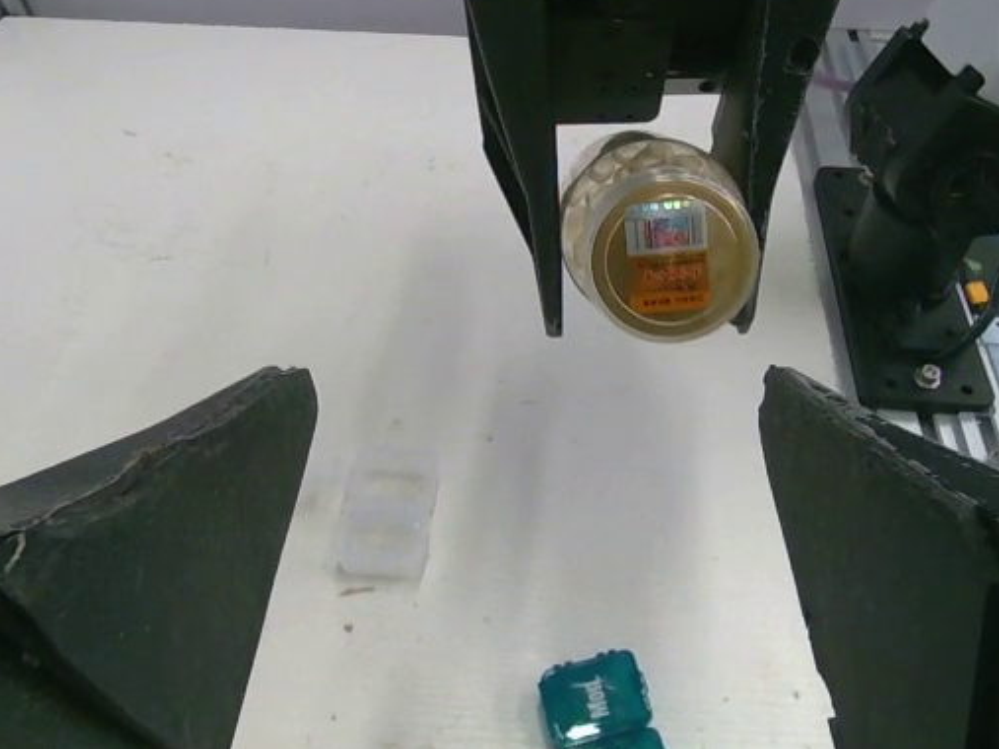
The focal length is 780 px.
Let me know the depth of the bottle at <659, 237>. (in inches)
6.8
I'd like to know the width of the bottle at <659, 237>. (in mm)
49
